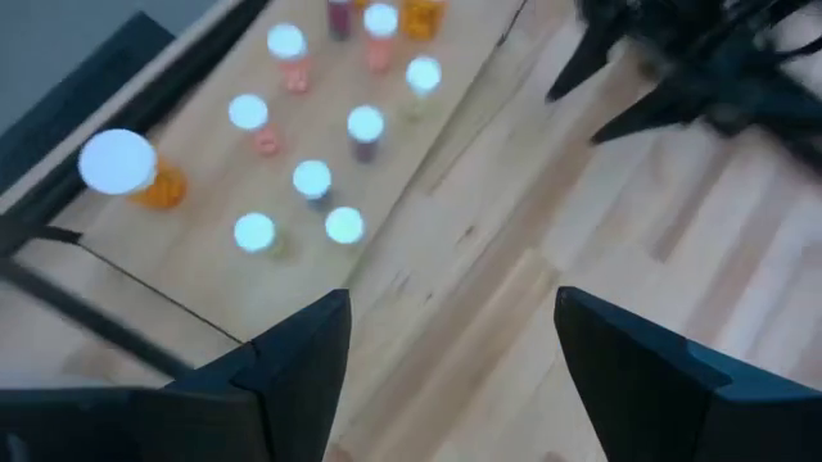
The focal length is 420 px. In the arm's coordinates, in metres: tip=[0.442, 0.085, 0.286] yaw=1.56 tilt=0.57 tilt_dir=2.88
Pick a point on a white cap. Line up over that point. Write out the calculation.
White cap: at (118, 155)
Going straight down, the gripper lands at: (380, 315)
Error right in the picture ~ -0.183 m
Error up in the picture ~ 0.104 m
Picture right, in the arm's axes = (cos(yaw), sin(yaw)) = (cos(1.56), sin(1.56)) = (0.011, 1.000)
Picture up, in the arm's axes = (-sin(yaw), cos(yaw)) = (-1.000, 0.011)
Move = error right * picture right + error up * picture up = -0.183 * (0.011, 1.000) + 0.104 * (-1.000, 0.011) = (-0.106, -0.182) m
Goal = tip + move = (0.442, 0.085) + (-0.106, -0.182) = (0.336, -0.097) m
Length of the move = sqrt((-0.106)**2 + (-0.182)**2) = 0.211 m
Already lined up (within 0.02 m)? 0.211 >= 0.02, so no
